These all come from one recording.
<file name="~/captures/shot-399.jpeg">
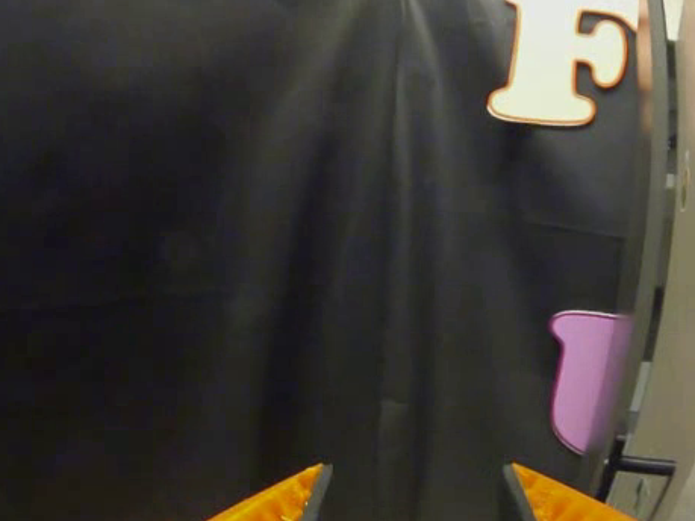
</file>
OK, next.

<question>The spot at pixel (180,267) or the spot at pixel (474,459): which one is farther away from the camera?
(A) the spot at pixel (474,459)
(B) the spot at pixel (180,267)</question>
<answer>A</answer>
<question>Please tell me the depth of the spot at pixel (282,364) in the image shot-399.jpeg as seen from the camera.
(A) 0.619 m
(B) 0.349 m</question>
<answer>A</answer>
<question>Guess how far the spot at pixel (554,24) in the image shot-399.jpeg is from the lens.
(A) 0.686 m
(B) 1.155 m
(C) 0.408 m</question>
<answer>A</answer>
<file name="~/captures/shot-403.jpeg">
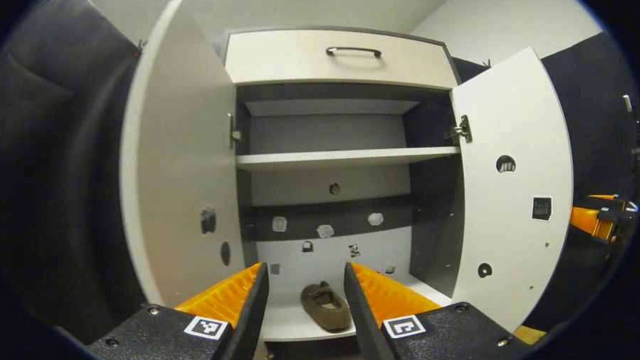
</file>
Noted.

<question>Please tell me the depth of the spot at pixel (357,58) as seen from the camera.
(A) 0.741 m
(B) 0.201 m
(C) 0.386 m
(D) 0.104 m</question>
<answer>C</answer>
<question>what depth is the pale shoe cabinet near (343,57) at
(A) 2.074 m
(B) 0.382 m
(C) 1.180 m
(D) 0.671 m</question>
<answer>B</answer>
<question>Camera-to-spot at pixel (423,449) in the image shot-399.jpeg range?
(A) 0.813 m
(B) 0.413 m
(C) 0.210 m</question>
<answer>A</answer>
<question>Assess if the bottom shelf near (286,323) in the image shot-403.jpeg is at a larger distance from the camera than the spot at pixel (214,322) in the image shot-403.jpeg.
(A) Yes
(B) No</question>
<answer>A</answer>
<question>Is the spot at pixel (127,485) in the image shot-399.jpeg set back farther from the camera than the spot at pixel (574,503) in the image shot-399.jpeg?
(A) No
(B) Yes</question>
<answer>B</answer>
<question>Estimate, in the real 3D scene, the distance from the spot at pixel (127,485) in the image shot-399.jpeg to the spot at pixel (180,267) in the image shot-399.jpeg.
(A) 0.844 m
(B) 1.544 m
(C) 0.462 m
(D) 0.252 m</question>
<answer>D</answer>
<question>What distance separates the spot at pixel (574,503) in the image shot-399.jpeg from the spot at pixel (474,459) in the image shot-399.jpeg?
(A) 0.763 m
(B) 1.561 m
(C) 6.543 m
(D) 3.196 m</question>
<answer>A</answer>
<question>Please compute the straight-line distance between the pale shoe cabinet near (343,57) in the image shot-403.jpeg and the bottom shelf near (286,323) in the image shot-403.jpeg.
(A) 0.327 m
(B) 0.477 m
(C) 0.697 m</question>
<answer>C</answer>
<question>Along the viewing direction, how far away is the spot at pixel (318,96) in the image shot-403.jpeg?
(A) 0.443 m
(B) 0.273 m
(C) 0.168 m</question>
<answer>A</answer>
